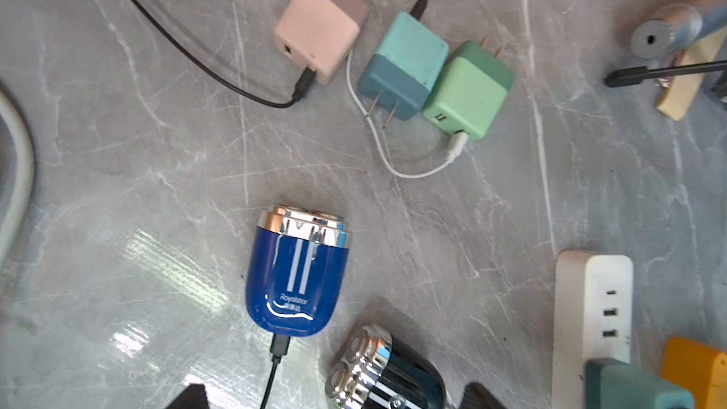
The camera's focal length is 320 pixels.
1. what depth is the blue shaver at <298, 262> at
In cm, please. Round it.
18 centimeters
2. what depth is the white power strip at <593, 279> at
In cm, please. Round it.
22 centimeters
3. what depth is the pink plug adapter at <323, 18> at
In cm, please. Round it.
18 centimeters
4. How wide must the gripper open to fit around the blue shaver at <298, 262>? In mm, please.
53 millimeters
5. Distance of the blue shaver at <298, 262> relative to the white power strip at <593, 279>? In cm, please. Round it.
20 centimeters
